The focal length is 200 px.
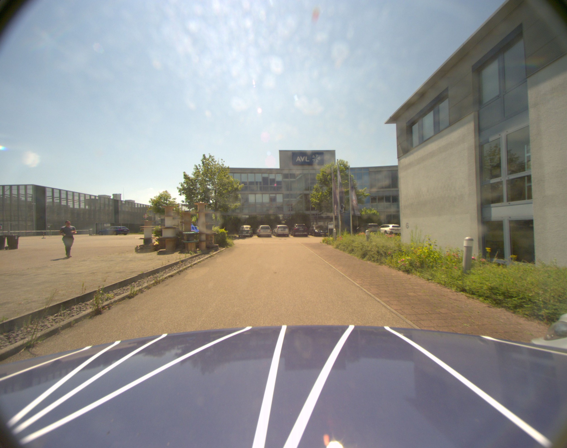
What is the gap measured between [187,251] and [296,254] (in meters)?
6.38

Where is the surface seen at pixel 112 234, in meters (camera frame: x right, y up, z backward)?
(-27.73, -1.28, -32.11)

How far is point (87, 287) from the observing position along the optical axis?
5250 millimetres

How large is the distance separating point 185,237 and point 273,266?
6.50 meters

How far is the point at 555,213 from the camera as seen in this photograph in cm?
599

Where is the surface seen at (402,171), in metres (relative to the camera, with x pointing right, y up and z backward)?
(8.15, 3.76, -13.80)

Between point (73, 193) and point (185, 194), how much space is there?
118 ft

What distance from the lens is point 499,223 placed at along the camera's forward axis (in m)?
7.76

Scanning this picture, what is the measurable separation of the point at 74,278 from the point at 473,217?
49.4ft

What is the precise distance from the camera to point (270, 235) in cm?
2538

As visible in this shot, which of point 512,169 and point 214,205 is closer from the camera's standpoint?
point 512,169

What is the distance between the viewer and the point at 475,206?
8548 millimetres

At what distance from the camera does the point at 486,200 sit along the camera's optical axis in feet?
27.9

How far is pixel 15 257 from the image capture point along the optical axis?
1036 cm

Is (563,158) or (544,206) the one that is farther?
(544,206)

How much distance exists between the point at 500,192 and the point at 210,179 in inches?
958

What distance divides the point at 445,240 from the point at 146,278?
43.1 ft

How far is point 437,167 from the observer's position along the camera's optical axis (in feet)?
34.6

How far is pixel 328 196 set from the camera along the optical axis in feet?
86.1

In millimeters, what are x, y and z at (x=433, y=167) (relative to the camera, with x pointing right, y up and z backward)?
(8120, 3200, -10873)

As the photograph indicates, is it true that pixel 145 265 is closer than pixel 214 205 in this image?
Yes

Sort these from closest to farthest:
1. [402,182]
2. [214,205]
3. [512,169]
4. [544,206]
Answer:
[544,206]
[512,169]
[402,182]
[214,205]

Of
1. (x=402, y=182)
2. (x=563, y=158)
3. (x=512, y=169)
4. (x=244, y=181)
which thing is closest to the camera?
(x=563, y=158)
